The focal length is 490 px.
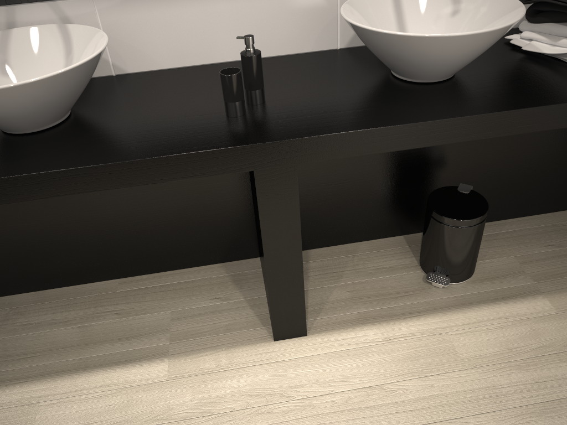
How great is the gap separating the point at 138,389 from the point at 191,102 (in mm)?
1007

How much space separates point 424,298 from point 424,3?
3.67 feet

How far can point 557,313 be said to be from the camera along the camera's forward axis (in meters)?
1.86

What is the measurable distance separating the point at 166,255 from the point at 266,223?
78 centimetres

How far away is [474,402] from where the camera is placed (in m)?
1.59

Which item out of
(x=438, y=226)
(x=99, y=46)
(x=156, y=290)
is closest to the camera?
(x=99, y=46)

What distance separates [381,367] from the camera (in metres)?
1.72

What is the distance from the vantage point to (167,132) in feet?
4.69

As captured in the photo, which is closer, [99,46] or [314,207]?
[99,46]

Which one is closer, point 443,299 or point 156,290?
point 443,299

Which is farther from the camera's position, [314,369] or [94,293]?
[94,293]

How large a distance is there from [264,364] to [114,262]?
810mm

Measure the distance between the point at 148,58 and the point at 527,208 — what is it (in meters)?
1.80

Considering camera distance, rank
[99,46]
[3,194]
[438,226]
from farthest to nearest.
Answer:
[438,226], [99,46], [3,194]

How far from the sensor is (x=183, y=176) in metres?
1.36

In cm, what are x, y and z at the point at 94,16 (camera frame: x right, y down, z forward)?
(-66, -63, 171)

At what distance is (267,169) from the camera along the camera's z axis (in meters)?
1.40

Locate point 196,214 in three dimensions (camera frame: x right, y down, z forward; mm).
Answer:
(-358, 77, 2028)

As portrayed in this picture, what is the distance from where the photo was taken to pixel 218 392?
66.1 inches

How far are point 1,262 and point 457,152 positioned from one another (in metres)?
1.94

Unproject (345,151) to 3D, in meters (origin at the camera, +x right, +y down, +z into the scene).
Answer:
(0.18, -0.13, 1.40)

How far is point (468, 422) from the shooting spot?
1537 mm

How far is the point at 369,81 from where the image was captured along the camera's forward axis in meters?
1.64
